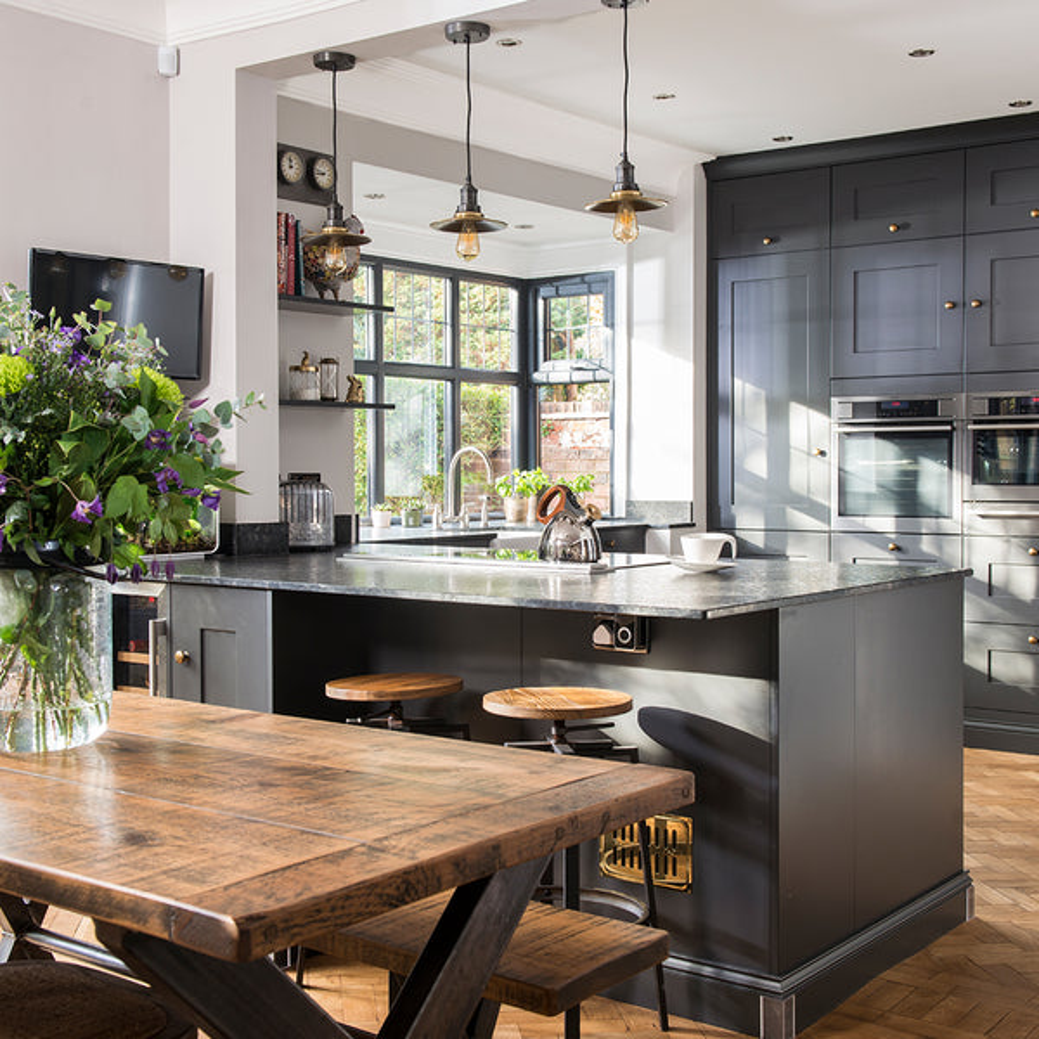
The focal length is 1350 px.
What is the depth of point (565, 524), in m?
3.961
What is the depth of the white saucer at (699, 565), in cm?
376.0
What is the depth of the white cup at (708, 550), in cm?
374.8
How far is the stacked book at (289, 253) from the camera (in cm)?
492.2
